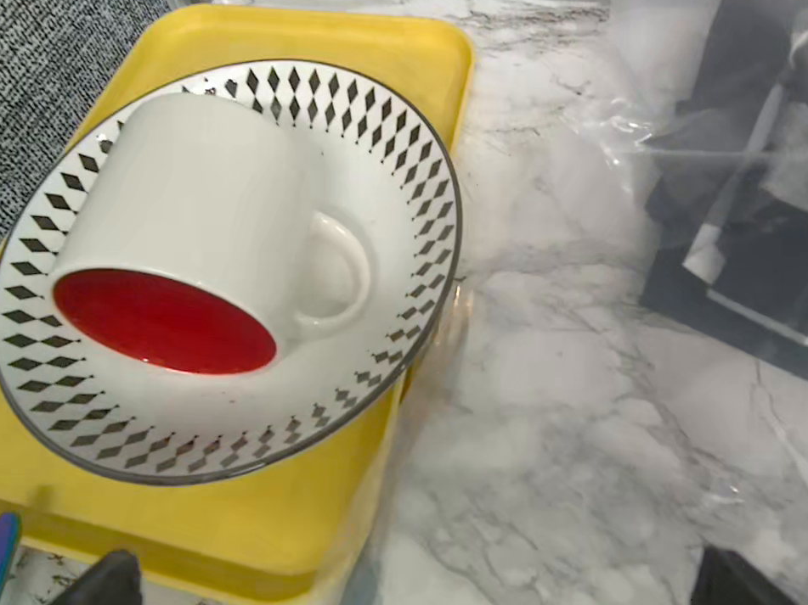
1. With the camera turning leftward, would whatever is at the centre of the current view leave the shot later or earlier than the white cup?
Earlier.
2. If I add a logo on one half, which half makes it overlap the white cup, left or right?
Left.
